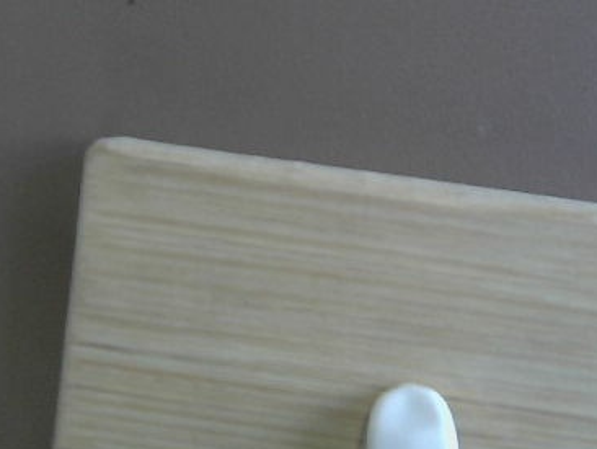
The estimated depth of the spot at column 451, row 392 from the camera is 5.9 inches.
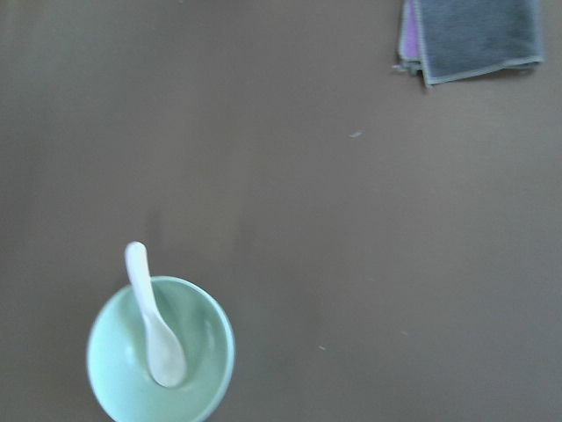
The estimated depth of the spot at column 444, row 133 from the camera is 15.6 inches.
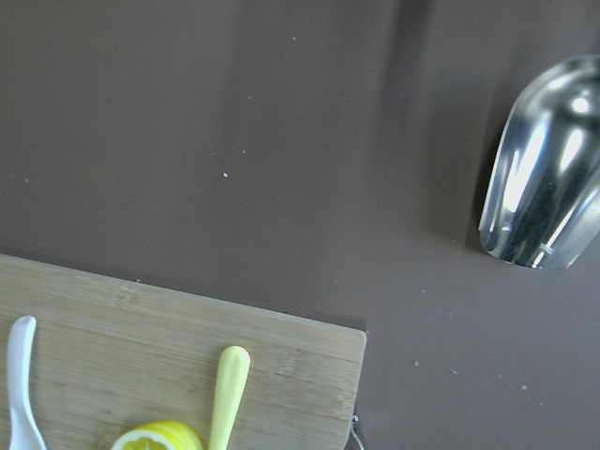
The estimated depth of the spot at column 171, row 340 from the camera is 13.0 inches.
